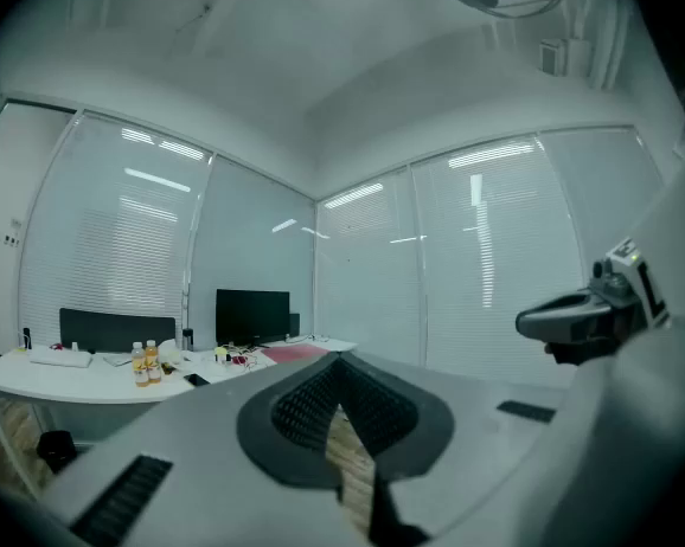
> What's the distance to the surface at (315,275) from the camera position? Use a full sentence.
From the viewpoint of this photo, the surface at (315,275) is 2.06m away.
> Which lies at the greater depth: the black monitor at (251,314) or the surface at (372,320)? Use a full sentence.
Of the black monitor at (251,314) and the surface at (372,320), the one farther from the camera is the surface at (372,320).
> How far away from the viewer does the surface at (308,333) sit? Use a full sentence.
The z-distance from the camera to the surface at (308,333) is 1.94m.
> how far away is the flat reddish sheet at (295,349) from the camera in this shot
Use a full sentence.
Seen from the camera, the flat reddish sheet at (295,349) lies at a depth of 1.38m.
